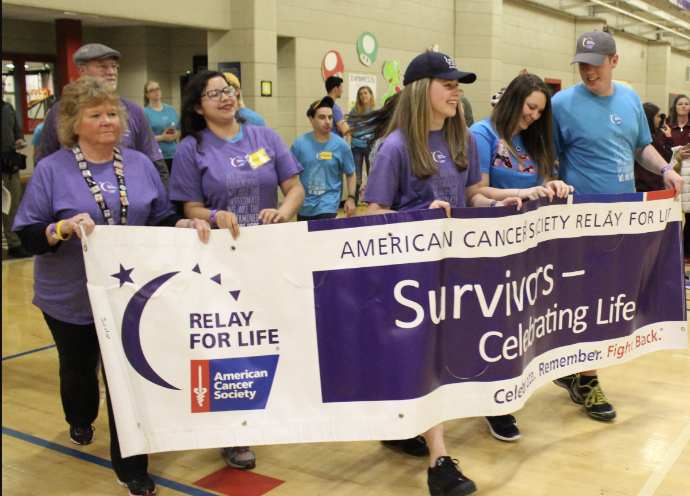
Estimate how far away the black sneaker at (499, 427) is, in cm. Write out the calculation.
Opposite edges: (483, 417), (520, 436)
True size across the view ≈ 17.2 cm
Size in pixels = sqrt((520 - 483)^2 + (436 - 417)^2) = 42 px
Focal length ≈ 660 px
Distance from the camera = focal length * true size / size in pixels = 660 * 17.2 / 42 = 270.3 cm
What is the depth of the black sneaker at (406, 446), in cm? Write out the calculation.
Opposite edges: (382, 444), (424, 438)
True size across the view ≈ 17.0 cm
Size in pixels = sqrt((424 - 382)^2 + (444 - 438)^2) = 42 px
Distance from the camera = focal length * true size / size in pixels = 660 * 17.0 / 42 = 267.1 cm
